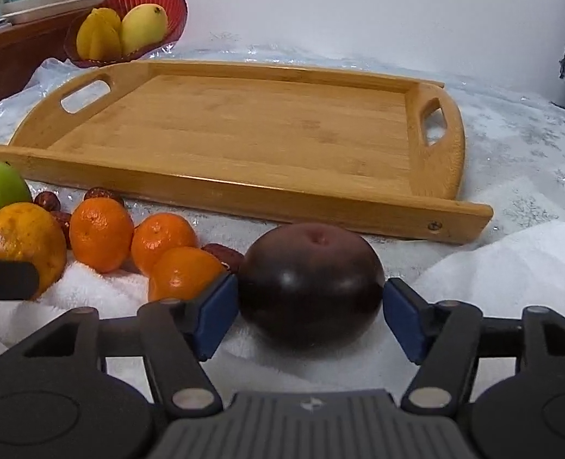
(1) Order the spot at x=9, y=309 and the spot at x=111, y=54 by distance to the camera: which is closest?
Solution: The spot at x=9, y=309.
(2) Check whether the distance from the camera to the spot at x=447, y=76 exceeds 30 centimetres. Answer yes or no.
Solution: Yes.
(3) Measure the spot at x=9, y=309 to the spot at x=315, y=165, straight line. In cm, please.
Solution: 21.7 centimetres.
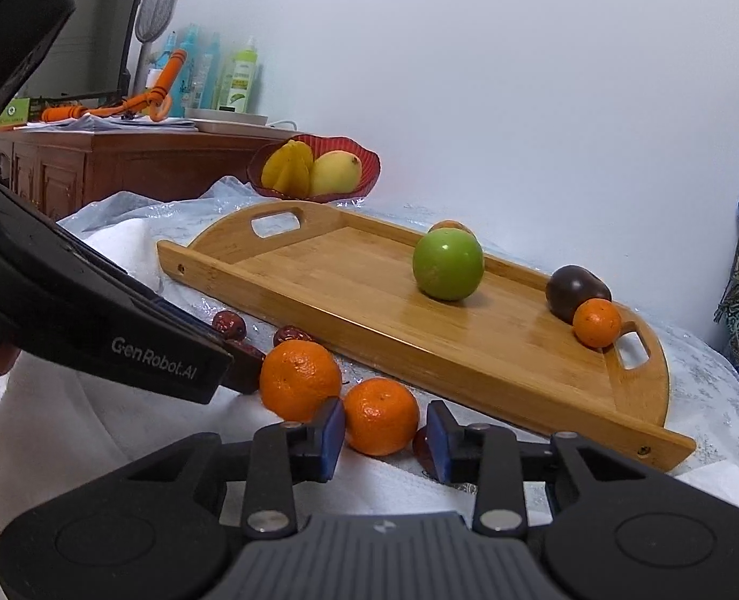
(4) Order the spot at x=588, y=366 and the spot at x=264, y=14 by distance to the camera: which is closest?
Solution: The spot at x=588, y=366.
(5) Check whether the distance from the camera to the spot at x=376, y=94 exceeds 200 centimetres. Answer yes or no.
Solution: No.
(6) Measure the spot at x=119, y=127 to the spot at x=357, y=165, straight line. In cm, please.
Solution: 36.1 centimetres.
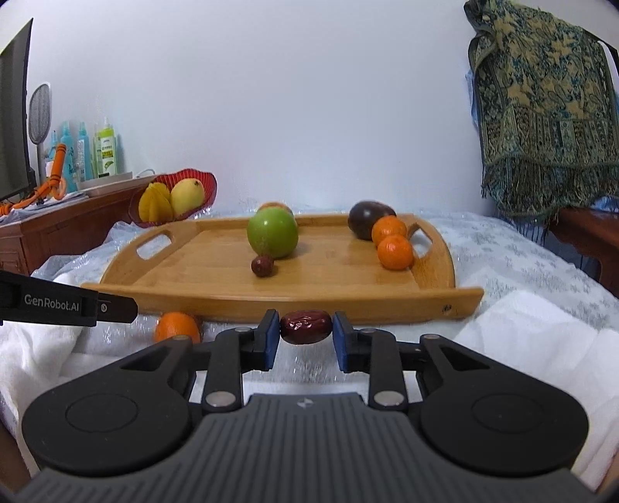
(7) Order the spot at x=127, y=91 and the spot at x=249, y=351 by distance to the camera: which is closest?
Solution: The spot at x=249, y=351.
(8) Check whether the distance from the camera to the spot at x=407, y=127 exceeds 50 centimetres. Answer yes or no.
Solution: Yes.
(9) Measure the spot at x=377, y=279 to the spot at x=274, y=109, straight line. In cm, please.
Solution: 62.8 centimetres.
